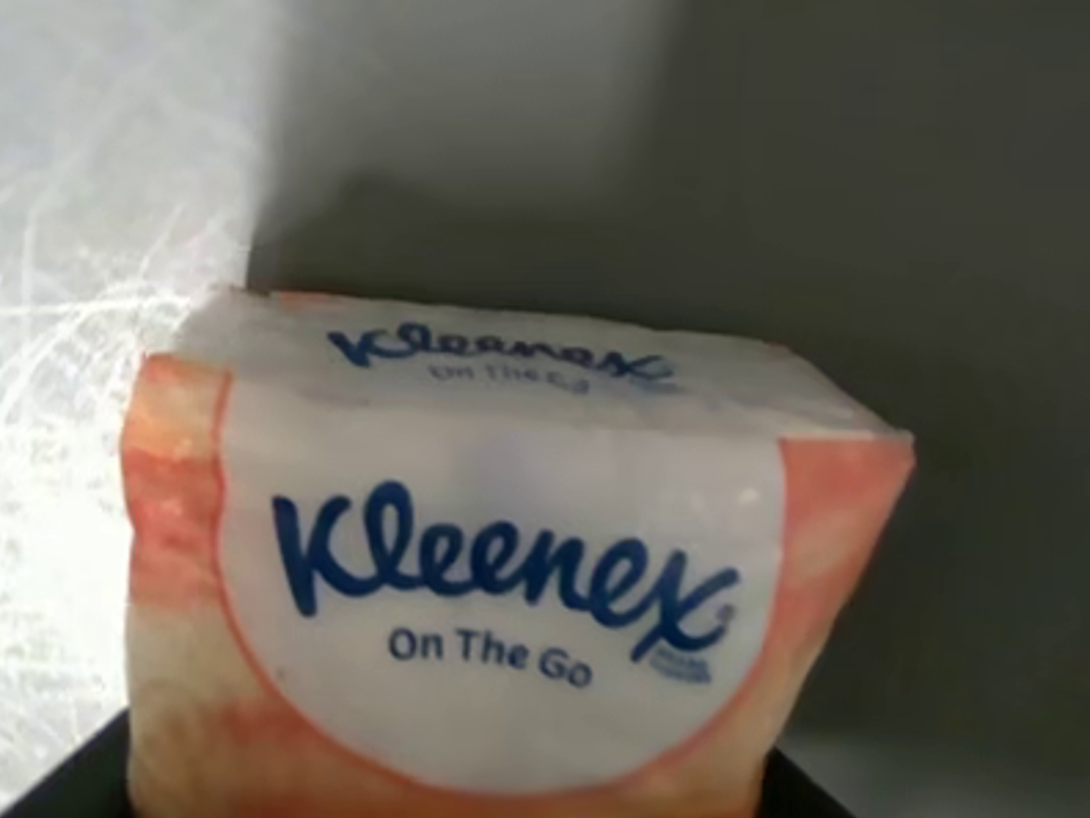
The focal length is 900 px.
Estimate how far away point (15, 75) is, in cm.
7.7
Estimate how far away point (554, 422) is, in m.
0.057
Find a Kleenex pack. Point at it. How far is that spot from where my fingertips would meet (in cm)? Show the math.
Where the fingertips would meet: at (406, 711), depth ≈ 9.5 cm
Kleenex pack: at (510, 521), depth ≈ 5.7 cm
Forward = object depth − fingertip depth = 5.7 − 9.5 = -3.8 cm
Right of the fingertips ≈ 0.7 cm
Down from the fingertips ≈ -2.6 cm
Total distance = √(forward² + right² + down²) = √((-3.8)² + 0.7² + (-2.6)²) = 4.7 cm
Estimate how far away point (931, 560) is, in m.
0.089
